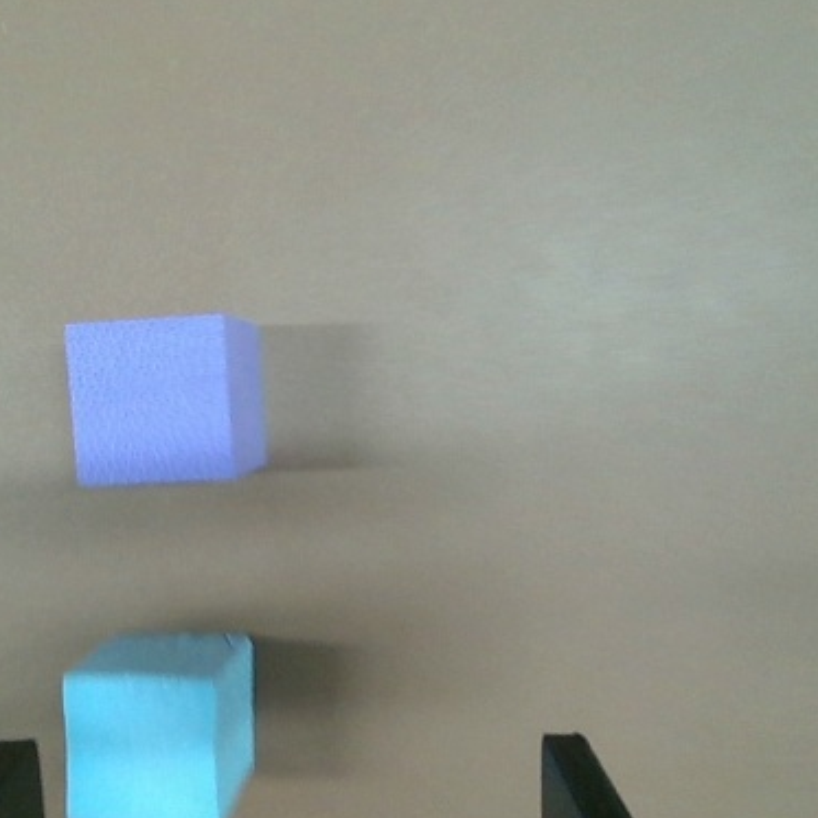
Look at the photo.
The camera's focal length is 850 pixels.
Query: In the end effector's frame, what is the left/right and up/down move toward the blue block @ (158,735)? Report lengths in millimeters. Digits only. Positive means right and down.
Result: [-54, 55]
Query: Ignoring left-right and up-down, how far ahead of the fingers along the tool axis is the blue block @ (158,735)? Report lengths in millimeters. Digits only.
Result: 124
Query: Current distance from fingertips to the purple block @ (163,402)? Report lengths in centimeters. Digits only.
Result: 17.2
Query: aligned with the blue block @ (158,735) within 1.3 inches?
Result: no
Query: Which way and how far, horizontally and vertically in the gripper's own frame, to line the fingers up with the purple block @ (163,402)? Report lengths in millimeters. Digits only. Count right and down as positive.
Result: [-55, -59]
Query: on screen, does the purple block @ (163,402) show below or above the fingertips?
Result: above
